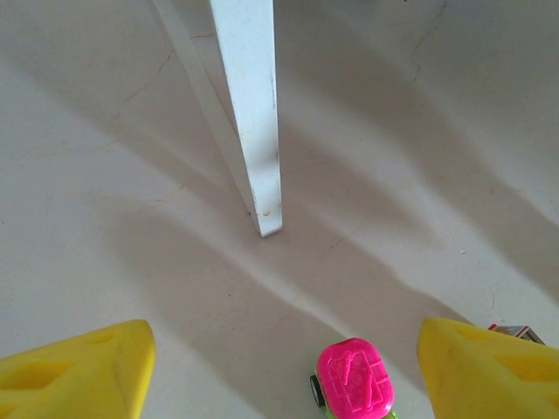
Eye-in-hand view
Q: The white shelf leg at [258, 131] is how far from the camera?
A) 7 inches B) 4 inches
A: B
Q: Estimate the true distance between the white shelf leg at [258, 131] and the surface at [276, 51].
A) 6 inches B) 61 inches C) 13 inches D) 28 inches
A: A
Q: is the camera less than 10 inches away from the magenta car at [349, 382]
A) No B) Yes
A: B
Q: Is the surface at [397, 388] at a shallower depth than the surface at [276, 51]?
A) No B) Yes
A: B
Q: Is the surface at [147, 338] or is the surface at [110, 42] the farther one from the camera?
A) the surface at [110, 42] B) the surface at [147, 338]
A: A
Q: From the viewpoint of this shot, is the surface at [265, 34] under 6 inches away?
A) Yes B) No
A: A
